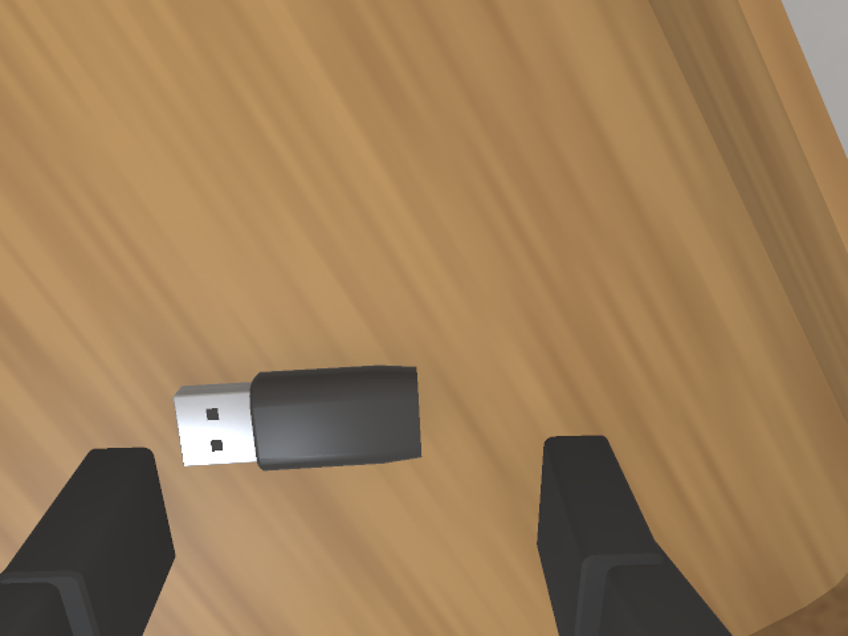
How far do the fingertips need to slide left or right to match up with the USB stick?
=> left: 0.7 cm
Calculate the gripper-frame translation, excluding approach, that aligns the gripper with the tray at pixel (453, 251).
=> right: 1.6 cm and up: 3.6 cm
How far off are the gripper fingertips from the spot at pixel (119, 186)?
=> approx. 6.0 cm
The spot at pixel (293, 32) — how much sideways and how much up or down to line up?
=> left: 0.7 cm and up: 6.7 cm
if the hand moves 4 cm straight ahead, does it still fall short of the spot at pixel (304, 178)
True or false?
=> false
Estimate the left/right move needed to align the gripper with the spot at pixel (304, 178).
=> left: 0.7 cm
what's the forward distance to the tray from the fingertips along the gripper's axis
=> approx. 1.5 cm
